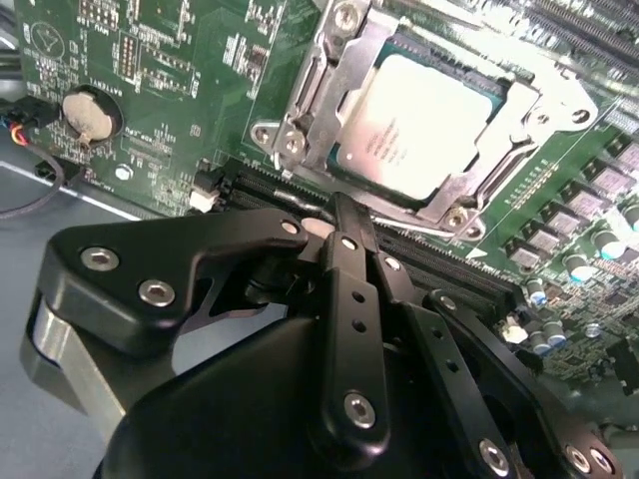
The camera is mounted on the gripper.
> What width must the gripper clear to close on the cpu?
roughly 1.7 in
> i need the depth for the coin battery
roughly 6.0 in
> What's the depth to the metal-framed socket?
roughly 5.4 in
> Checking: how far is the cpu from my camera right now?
roughly 5.3 in
